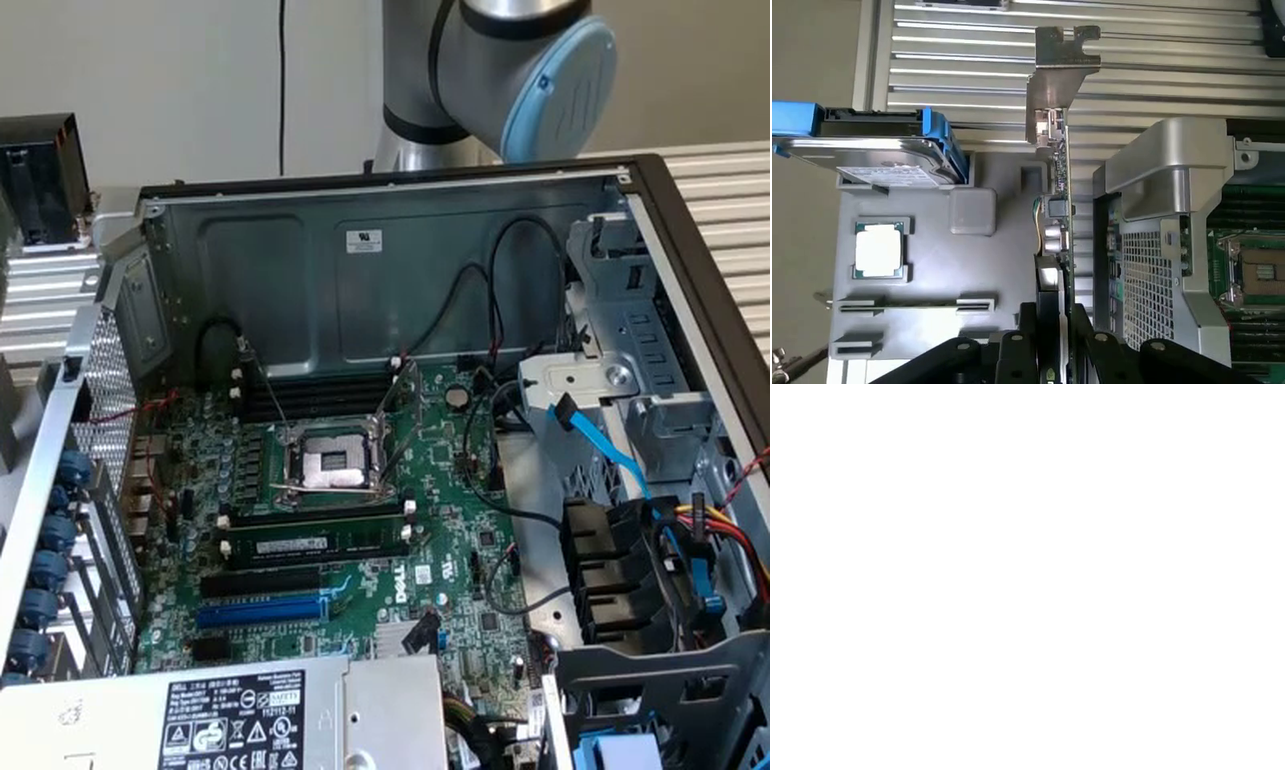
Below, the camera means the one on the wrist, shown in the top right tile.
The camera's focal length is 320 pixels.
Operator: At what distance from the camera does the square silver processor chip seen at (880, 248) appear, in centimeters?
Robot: 30.0
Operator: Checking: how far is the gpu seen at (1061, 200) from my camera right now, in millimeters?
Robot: 137
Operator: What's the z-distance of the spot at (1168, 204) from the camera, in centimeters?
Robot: 19.0
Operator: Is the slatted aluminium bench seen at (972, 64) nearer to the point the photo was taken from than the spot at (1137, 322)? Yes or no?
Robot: No.
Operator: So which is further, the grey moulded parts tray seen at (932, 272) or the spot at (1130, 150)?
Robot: grey moulded parts tray seen at (932, 272)
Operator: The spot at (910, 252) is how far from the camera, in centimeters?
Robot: 31.6
